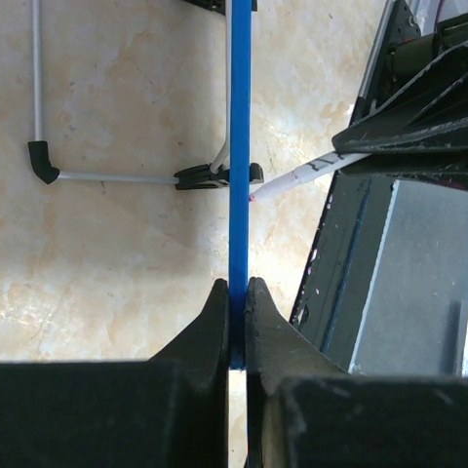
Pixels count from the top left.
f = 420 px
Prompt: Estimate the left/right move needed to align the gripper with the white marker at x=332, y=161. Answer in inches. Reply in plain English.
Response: Measured sideways from the fingers, the position of the white marker at x=332, y=161 is 2.0 inches right.

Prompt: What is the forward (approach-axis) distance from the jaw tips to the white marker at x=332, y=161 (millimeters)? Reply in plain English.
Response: Along where the gripper points, the separation between its tips and the white marker at x=332, y=161 is 96 millimeters.

